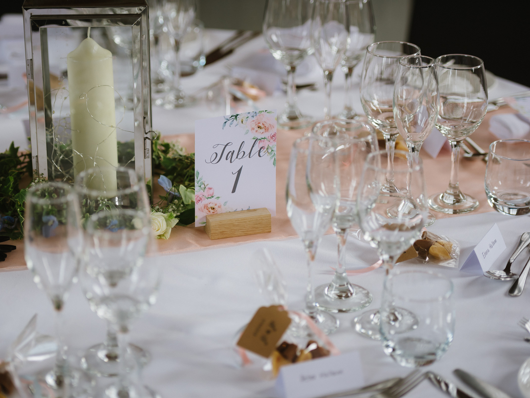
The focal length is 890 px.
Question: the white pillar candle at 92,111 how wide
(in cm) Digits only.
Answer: 5.5

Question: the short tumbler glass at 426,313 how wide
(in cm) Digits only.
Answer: 7.7

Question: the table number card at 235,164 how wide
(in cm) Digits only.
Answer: 10.7

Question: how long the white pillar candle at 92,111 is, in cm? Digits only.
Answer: 20.2

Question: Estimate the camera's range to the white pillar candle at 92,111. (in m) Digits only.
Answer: 1.132

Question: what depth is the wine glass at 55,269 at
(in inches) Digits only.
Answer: 34.2

